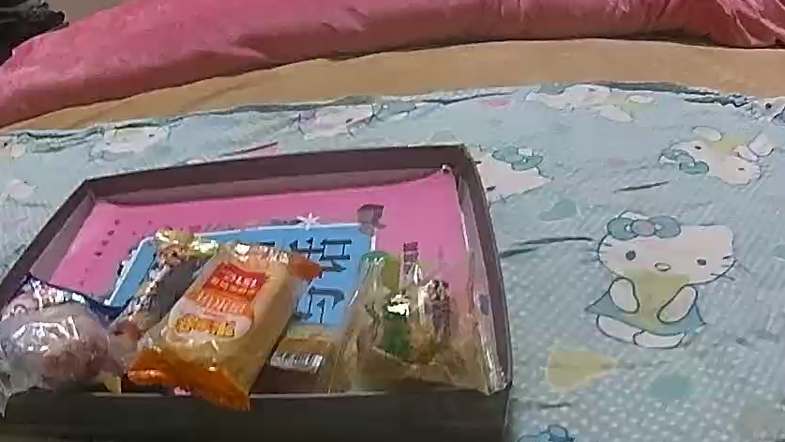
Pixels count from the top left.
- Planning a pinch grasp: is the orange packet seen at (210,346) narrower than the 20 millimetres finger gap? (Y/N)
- N.
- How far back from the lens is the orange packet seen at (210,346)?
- 231 millimetres.
